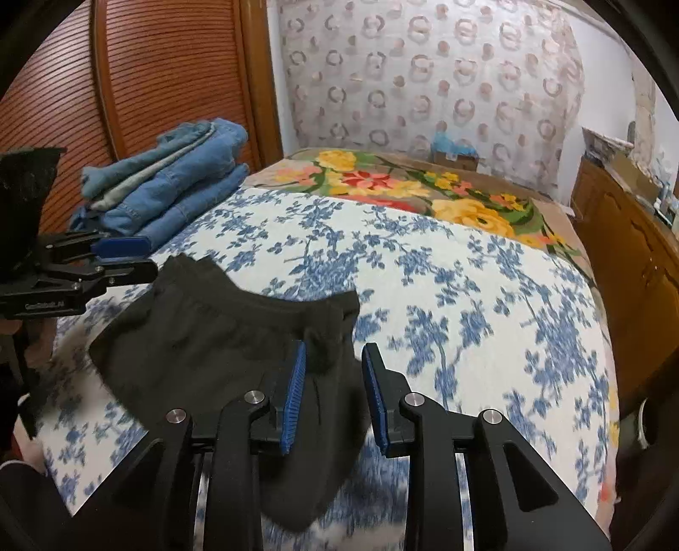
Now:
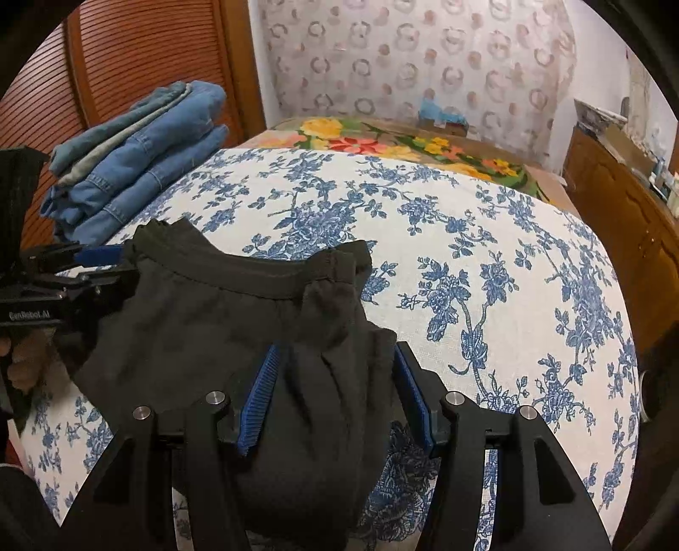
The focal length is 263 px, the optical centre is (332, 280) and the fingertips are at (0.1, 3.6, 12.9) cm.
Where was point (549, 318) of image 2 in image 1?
[519, 358]
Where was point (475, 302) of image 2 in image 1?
[451, 345]
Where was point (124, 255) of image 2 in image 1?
[155, 282]
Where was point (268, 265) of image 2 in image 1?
[282, 304]
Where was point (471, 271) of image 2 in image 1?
[451, 318]
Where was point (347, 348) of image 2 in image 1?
[334, 378]
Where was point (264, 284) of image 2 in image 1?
[276, 319]
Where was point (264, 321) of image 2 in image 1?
[275, 349]
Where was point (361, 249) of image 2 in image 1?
[352, 298]
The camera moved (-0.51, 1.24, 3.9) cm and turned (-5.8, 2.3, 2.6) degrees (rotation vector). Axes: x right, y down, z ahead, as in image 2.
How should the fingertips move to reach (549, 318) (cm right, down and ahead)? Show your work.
Same point in image 1: (519, 358)
Lens distortion: too large to triangulate
Depth: about 12.8 cm
Right of the camera: about 14.4 cm
Down from the camera: about 2.5 cm
Offset = (right, down, depth) - fingertips = (14.4, 2.5, 12.8) - (0.1, 3.6, 12.9) = (14.3, -1.1, -0.1) cm
Is that point where the fingertips would close? no
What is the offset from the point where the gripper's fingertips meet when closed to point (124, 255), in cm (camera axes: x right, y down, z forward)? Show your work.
Same point in image 1: (155, 282)
Lens distortion: too large to triangulate
Depth: about 17.8 cm
Right of the camera: about -18.5 cm
Down from the camera: about -2.3 cm
Offset = (right, down, depth) - fingertips = (-18.5, -2.3, 17.8) - (0.1, 3.6, 12.9) = (-18.6, -5.9, 4.9) cm
Is that point where the fingertips would close? no
